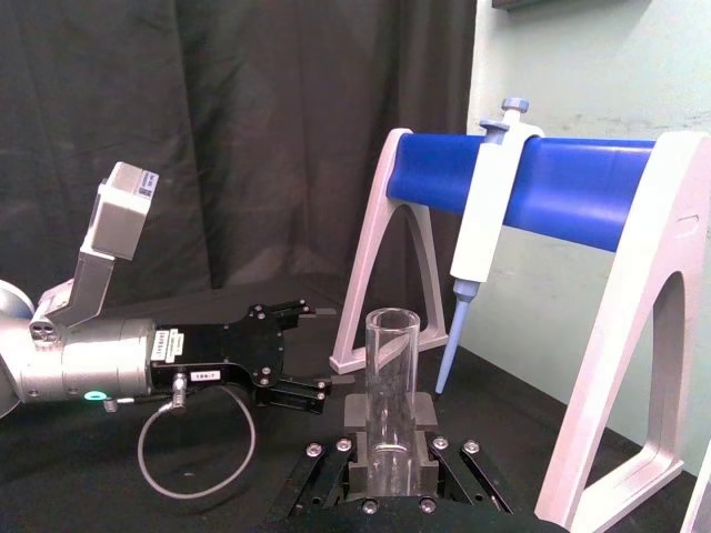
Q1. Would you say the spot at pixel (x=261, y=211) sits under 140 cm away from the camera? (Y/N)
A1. Y

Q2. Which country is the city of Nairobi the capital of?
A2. Kenya

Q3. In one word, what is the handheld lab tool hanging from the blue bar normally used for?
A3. Pipetting

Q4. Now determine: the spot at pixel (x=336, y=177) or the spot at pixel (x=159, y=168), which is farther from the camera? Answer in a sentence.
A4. Of the spot at pixel (x=336, y=177) and the spot at pixel (x=159, y=168), the camera is farther from the spot at pixel (x=336, y=177).

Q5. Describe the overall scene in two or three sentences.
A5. A clear, tube-shaped vessel is held in a black gripper at the bottom of the view, with a second robot arm reaching in from the left. To the right, a white and blue tool hangs on a stand with a blue crossbar and pale legs. The work surface is dark, with dark cloth behind it and a pale wall on the right.

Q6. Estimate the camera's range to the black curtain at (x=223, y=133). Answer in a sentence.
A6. The estimated depth of the black curtain at (x=223, y=133) from the camera is 70.5 cm.

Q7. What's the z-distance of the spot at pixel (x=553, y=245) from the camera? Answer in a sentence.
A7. The distance from the camera to the spot at pixel (x=553, y=245) is 77.6 cm.

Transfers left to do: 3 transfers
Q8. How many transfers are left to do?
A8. There are 3 transfers left to do.

